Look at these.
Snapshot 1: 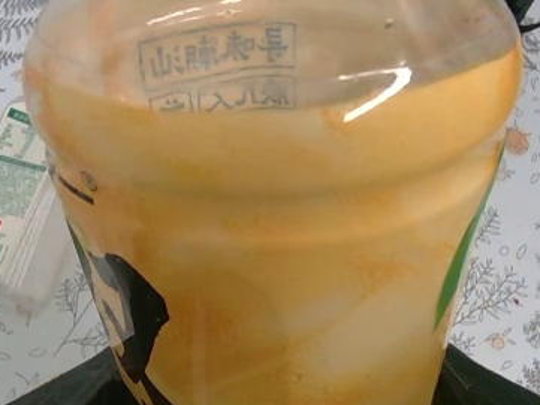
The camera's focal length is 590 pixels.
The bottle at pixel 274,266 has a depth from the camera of 0.064 m.
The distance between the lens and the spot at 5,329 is 0.389 m.
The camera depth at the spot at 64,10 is 0.074 m.
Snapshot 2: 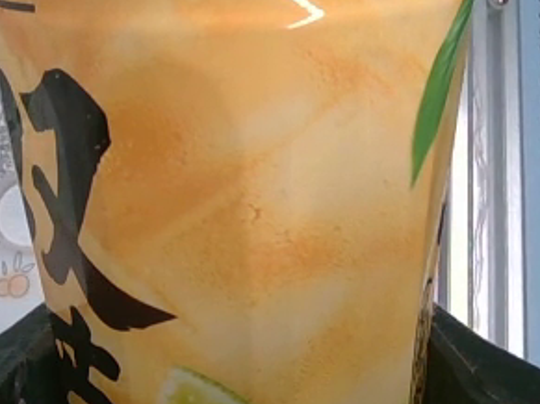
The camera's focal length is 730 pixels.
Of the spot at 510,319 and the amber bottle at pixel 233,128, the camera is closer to the amber bottle at pixel 233,128.
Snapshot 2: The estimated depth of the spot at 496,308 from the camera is 0.377 m.
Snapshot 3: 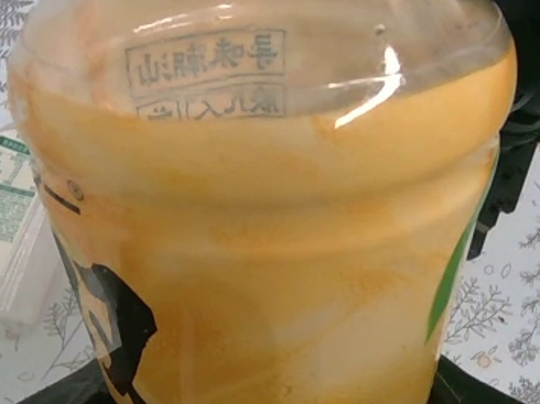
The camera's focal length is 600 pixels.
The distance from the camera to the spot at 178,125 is 0.065 m.
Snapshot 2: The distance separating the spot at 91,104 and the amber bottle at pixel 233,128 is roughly 0.014 m.
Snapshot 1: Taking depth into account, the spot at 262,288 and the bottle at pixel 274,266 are 0.003 m apart.
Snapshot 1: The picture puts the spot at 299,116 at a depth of 0.059 m.
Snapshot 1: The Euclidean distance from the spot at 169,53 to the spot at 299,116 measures 0.017 m.
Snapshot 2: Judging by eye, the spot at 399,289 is 0.086 m from the camera.
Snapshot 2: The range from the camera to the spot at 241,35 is 0.065 m.
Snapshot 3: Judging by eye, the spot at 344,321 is 0.076 m from the camera.
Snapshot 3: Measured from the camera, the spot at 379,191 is 0.069 m away.
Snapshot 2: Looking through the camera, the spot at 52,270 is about 0.088 m away.
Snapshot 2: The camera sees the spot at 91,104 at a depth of 0.071 m.
